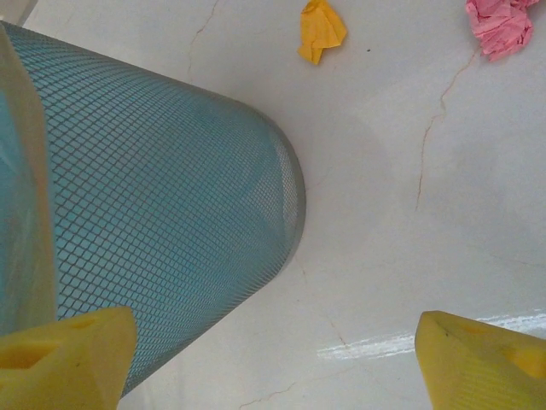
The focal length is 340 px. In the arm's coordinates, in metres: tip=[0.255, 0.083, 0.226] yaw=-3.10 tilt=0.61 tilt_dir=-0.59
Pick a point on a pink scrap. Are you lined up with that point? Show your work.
Pink scrap: pixel (501, 25)
Spot straight below the gripper: (402, 219)
Error right in the image ~ 0.058 m
Error up in the image ~ 0.134 m
Image right, in the arm's axes = (cos(yaw), sin(yaw)) = (cos(-3.10), sin(-3.10)) = (-0.999, -0.042)
Image up, in the arm's axes = (-sin(yaw), cos(yaw)) = (0.042, -0.999)
Move = error right * image right + error up * image up = 0.058 * (-0.999, -0.042) + 0.134 * (0.042, -0.999) = (-0.052, -0.136) m
Goal = tip + move = (0.255, 0.083) + (-0.052, -0.136) = (0.203, -0.053) m
Distance to move = sqrt((-0.052)**2 + (-0.136)**2) = 0.146 m
Lined up (within 0.02 m)? 0.146 >= 0.02, so no
